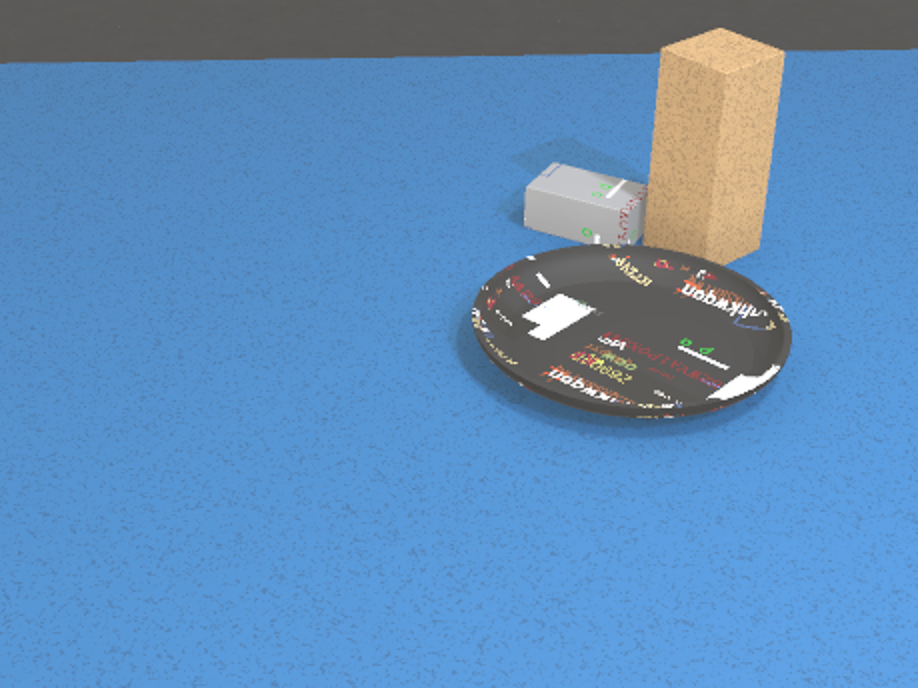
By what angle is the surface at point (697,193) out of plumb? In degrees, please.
0 deg
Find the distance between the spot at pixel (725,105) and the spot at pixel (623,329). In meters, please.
0.161 metres
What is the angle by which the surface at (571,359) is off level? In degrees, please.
0 deg
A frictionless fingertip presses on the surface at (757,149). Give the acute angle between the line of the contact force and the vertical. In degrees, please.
90 deg
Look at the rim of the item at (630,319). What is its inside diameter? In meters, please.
0.191 metres
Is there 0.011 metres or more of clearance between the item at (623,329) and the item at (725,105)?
yes
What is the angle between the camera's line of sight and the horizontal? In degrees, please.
32 deg
